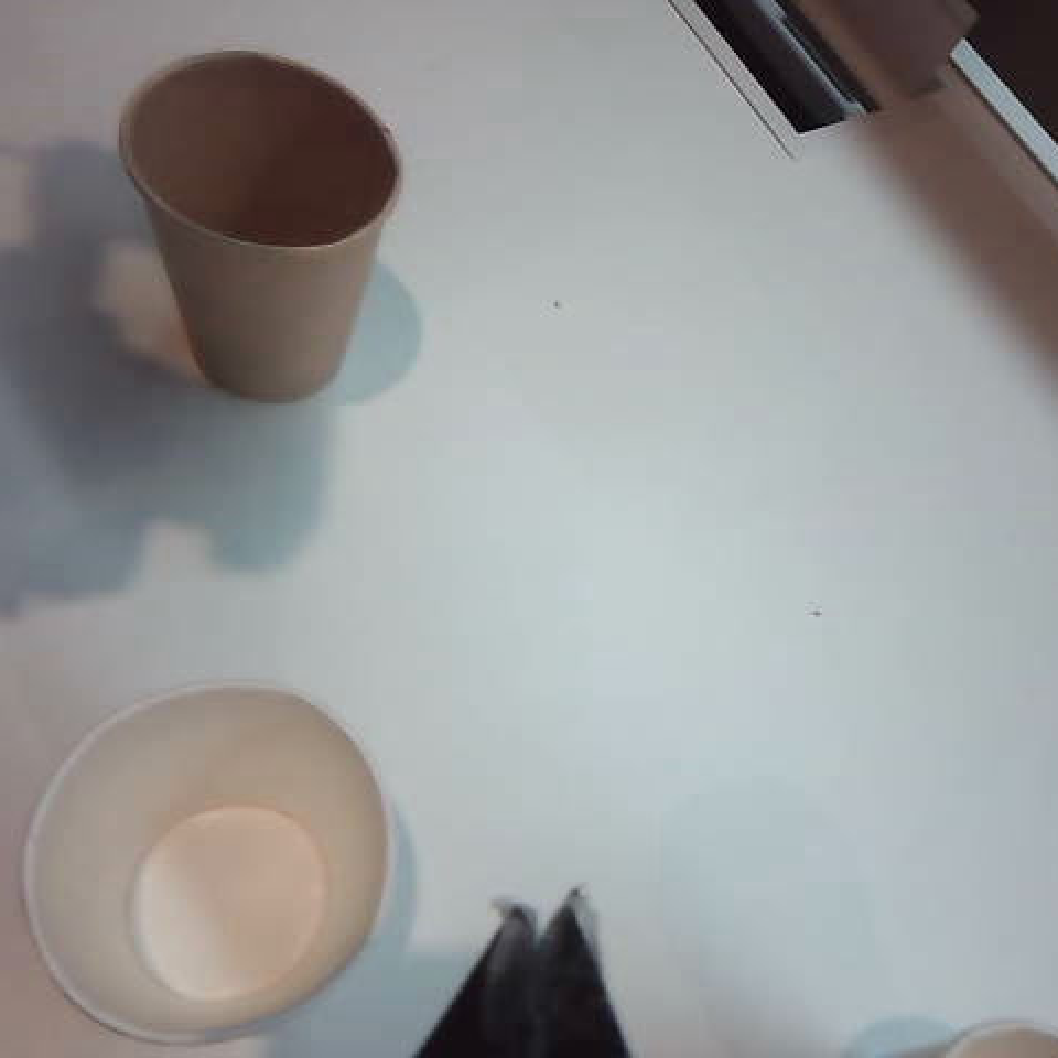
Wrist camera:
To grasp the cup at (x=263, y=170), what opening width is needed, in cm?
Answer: Approximately 7.3 centimeters.
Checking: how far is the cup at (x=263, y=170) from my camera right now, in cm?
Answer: Approximately 32.6 centimeters.
